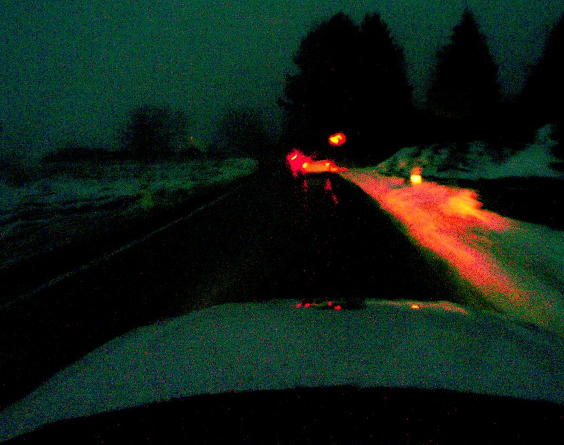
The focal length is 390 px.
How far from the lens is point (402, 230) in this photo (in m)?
7.13

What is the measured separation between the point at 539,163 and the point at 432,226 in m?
7.12

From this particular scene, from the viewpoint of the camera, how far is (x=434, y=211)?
23.5ft

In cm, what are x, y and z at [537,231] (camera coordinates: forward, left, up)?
(664, -456, -19)

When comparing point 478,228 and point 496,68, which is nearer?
point 478,228

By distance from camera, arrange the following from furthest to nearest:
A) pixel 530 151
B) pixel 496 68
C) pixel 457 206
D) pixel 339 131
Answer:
1. pixel 339 131
2. pixel 496 68
3. pixel 530 151
4. pixel 457 206

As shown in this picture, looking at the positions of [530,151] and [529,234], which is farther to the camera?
[530,151]

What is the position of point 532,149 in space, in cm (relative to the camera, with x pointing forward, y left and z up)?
(1181, -826, 228)

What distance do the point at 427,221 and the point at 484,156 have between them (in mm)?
16633

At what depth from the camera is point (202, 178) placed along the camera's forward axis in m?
20.7

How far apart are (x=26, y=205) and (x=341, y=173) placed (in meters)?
14.9

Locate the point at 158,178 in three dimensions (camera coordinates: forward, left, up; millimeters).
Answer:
(10120, 2956, 1130)

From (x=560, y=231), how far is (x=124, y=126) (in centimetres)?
955

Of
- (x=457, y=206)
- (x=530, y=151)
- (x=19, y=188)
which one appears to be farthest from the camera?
(x=19, y=188)

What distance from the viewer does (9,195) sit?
1566 centimetres

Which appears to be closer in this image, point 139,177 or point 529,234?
point 529,234

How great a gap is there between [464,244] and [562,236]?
9.08 ft

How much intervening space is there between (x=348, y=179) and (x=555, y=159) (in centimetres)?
972

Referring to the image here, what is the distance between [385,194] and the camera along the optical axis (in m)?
10.8

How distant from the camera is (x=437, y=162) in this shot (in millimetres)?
19255

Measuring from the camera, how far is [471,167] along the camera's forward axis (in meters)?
19.4

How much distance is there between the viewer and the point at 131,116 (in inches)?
381

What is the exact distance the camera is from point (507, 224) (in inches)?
266
